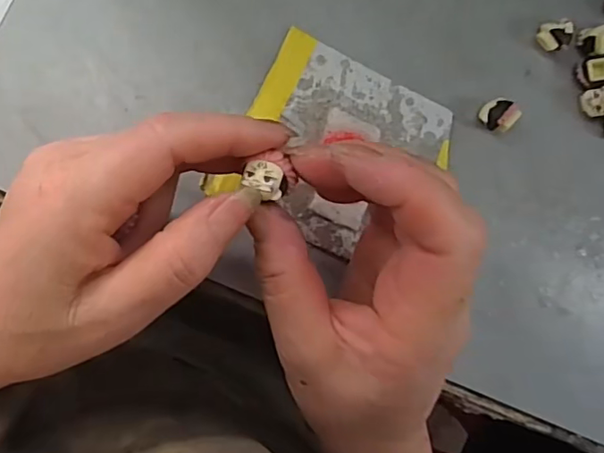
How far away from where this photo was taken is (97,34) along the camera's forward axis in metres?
0.222

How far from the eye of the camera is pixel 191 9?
234 mm

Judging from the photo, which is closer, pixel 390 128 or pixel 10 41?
pixel 10 41

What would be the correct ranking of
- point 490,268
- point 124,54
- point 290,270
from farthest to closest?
point 490,268, point 124,54, point 290,270

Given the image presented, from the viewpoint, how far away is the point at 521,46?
11.53 inches

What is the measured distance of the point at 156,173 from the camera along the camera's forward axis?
165mm

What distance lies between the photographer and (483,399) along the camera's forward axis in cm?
29.6

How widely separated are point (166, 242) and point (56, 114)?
96mm

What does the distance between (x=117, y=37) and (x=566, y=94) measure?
0.760 ft

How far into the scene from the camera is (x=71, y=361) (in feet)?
0.604

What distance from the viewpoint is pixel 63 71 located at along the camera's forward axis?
218mm

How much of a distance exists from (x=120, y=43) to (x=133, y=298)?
4.87 inches

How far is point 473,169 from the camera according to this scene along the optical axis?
0.284 metres

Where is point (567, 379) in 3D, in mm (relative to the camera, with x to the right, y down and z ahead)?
(126, 72, 302)

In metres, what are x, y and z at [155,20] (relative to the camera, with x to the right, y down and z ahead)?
(-0.068, -0.096, 0.230)

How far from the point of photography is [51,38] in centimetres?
21.5

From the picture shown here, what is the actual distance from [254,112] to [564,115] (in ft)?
0.539

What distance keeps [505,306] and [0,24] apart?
27.5 centimetres

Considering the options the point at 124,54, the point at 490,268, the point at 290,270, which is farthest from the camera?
the point at 490,268

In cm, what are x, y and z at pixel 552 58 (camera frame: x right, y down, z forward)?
(12.9, -9.0, 29.7)

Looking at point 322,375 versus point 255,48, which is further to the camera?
point 255,48

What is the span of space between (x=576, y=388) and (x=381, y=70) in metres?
0.183
